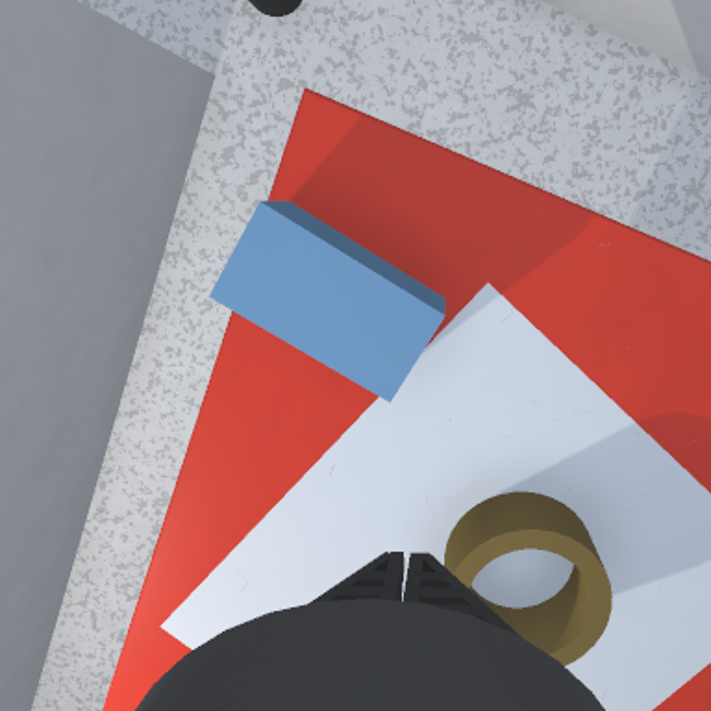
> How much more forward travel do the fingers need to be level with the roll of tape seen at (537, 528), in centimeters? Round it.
Roughly 18cm ahead of the tips.
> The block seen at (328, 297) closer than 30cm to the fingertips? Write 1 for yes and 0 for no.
1
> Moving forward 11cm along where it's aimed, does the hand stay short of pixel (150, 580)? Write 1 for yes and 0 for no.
1
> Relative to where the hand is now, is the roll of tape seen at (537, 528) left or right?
Right, I think.
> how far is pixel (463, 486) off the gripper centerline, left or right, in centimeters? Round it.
Looks like 2cm right.
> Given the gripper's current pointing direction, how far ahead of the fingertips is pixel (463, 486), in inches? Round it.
Pixel (463, 486): 9in.
